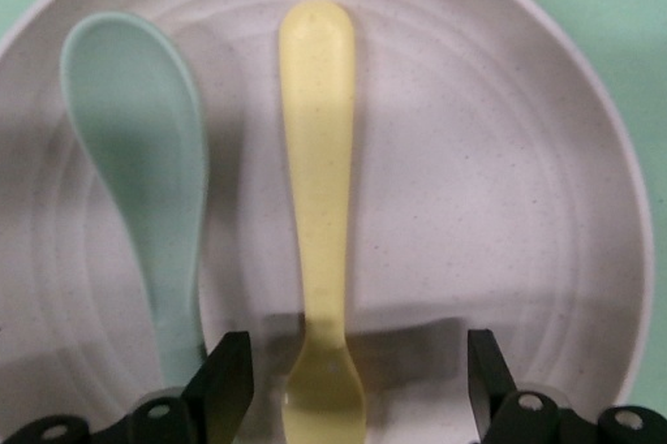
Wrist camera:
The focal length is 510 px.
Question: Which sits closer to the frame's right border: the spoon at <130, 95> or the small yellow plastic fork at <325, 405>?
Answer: the small yellow plastic fork

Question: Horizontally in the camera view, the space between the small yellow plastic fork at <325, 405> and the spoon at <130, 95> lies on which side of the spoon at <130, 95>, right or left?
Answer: right

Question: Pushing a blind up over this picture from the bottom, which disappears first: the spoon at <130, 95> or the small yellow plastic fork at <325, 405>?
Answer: the small yellow plastic fork

